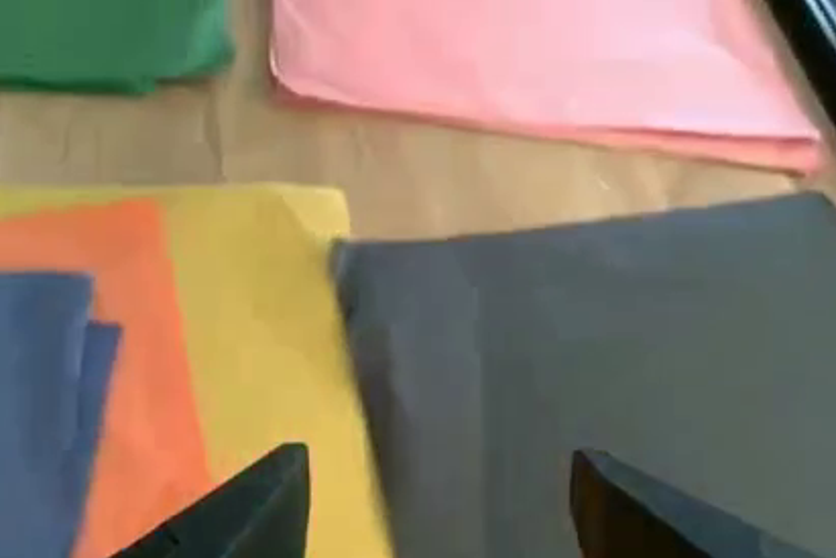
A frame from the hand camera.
orange sheet position in the image: (129, 381)
the dark grey sheet at (649, 402) L/R of the jaws: right
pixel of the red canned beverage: not in view
